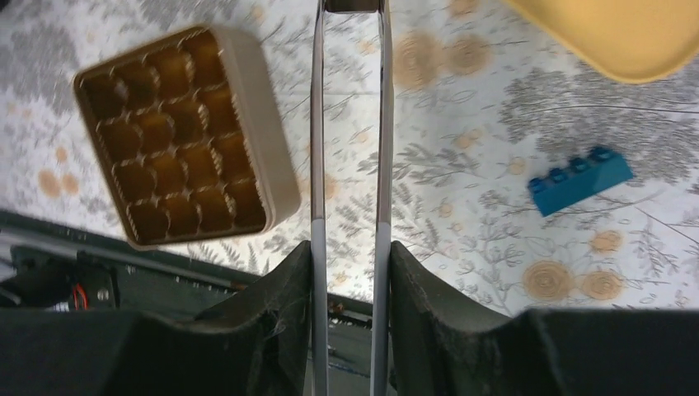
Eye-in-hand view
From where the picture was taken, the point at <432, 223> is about 33 cm away.
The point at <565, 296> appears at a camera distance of 31 cm.
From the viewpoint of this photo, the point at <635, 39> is 24 cm away.
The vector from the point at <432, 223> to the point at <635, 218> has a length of 16 cm.
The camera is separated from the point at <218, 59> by 31 cm.
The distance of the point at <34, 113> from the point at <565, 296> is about 64 cm.
